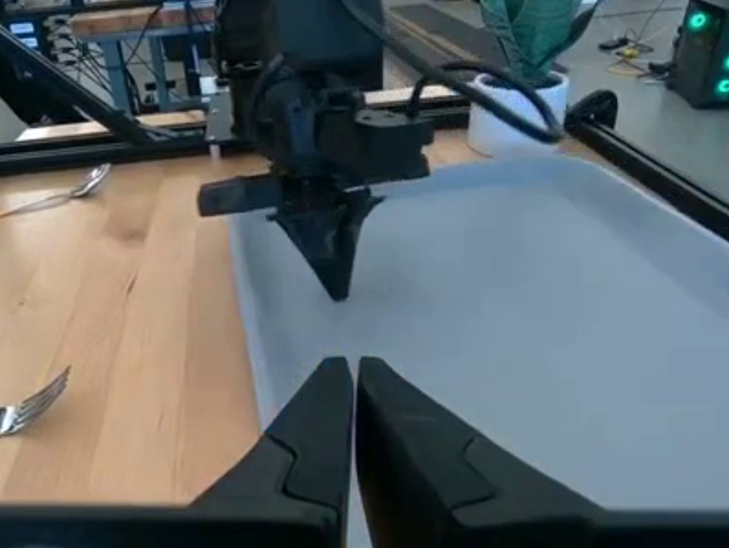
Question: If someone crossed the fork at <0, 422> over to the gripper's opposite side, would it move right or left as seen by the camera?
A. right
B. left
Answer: A.

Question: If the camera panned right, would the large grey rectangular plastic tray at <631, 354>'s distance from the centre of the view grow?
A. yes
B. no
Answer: B.

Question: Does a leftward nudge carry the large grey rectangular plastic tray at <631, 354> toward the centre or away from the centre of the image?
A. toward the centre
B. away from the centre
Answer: A.

